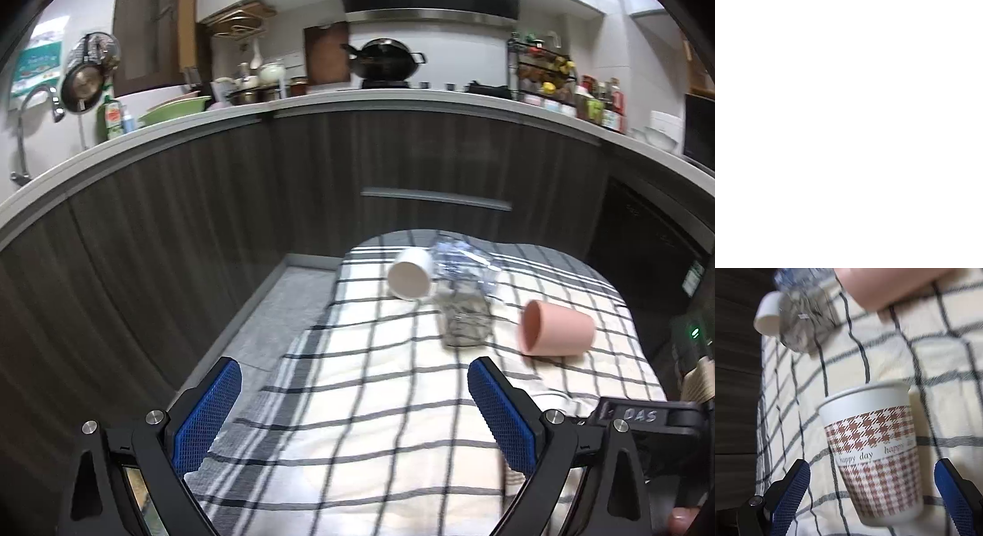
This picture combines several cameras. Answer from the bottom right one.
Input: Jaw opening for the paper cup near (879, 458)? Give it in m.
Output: 0.056 meters.
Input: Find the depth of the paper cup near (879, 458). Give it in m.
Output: 0.112 meters.
